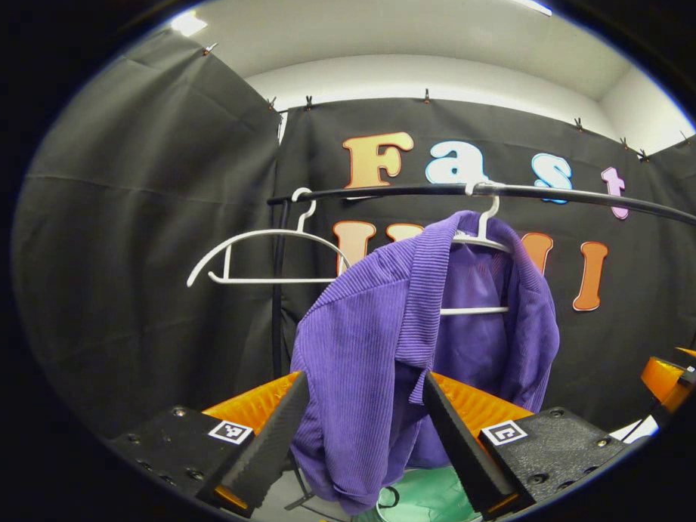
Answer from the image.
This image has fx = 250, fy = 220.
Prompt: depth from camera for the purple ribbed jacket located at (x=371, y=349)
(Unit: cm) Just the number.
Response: 21.2

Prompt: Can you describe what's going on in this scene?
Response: A purple corduroy garment hangs from a white hanger on a dark rail, with an empty white hanger beside it. Two gripper fingers with black and orange parts reach in from the bottom of the view. Behind the rail, colourful cut-out letters decorate a black fabric backdrop.

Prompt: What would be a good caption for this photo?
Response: A robotic gripper reaches toward a purple corduroy garment hanging on a rail.

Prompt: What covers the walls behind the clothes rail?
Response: Black fabric curtains

